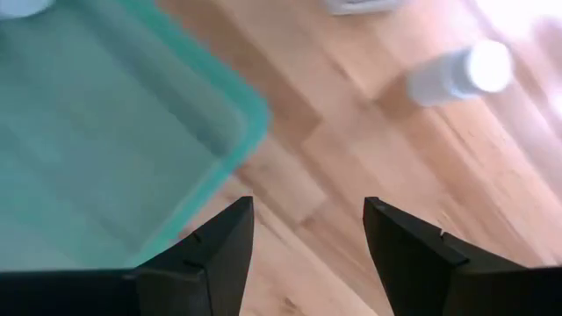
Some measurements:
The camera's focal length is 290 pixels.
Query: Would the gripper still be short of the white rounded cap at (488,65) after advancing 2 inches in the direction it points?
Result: Yes.
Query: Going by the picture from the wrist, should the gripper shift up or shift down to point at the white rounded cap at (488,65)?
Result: Up.
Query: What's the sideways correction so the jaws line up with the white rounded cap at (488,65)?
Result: 5.1 inches to the right.
